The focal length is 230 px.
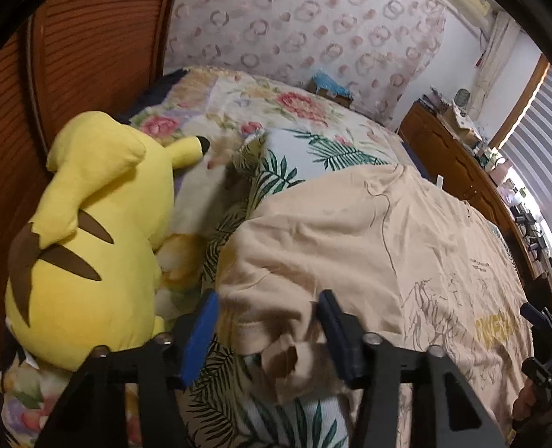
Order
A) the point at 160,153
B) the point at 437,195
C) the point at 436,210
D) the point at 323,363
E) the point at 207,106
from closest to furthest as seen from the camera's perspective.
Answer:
the point at 323,363, the point at 436,210, the point at 437,195, the point at 160,153, the point at 207,106

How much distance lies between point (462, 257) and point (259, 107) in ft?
2.87

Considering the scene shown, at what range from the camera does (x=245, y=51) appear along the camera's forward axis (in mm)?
1423

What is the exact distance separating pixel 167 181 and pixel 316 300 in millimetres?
321

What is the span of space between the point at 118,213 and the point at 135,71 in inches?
29.36

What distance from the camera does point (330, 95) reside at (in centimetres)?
155.8

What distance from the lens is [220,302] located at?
10.8cm

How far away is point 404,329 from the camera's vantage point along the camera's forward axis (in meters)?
0.11

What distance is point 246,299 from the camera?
104 mm

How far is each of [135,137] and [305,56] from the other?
5.901ft

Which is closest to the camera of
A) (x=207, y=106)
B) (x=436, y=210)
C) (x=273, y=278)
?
(x=273, y=278)

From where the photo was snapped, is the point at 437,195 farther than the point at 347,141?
No

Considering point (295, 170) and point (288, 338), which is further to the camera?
point (295, 170)

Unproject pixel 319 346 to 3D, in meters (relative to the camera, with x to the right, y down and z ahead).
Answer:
(0.021, 0.056, 0.094)

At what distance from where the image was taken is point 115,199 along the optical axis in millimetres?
230

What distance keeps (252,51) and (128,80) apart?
1.25 meters

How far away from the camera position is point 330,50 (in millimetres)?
1423

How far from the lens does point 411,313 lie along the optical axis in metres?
0.13

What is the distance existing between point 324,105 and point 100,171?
1.18 meters

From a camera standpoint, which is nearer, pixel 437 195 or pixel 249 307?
pixel 249 307

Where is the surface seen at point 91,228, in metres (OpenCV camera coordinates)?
(-0.201, 0.002, 0.191)

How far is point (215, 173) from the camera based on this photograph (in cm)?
46.7

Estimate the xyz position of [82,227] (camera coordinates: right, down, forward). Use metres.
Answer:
(-0.206, 0.000, 0.181)
